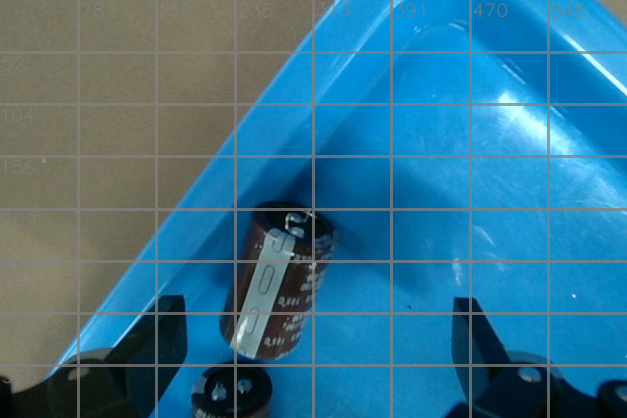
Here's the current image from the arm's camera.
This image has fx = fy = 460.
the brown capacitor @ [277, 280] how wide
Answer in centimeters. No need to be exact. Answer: Looks like 3 cm.
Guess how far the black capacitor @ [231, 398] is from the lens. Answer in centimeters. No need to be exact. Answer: 17 cm from the camera.
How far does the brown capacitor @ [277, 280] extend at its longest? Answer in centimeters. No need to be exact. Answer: Around 5 cm long.
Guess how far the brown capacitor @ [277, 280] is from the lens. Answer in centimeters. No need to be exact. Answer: Roughly 14 cm from the viewpoint.
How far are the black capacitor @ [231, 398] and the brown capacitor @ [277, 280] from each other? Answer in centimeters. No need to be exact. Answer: Looks like 6 cm.
